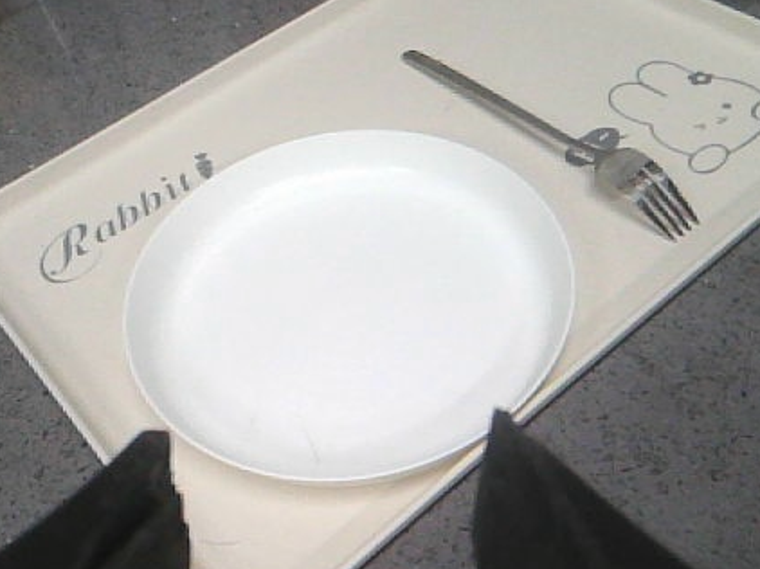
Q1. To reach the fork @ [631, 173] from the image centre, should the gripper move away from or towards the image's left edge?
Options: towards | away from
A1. away from

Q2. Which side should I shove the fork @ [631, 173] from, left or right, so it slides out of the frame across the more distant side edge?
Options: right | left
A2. right

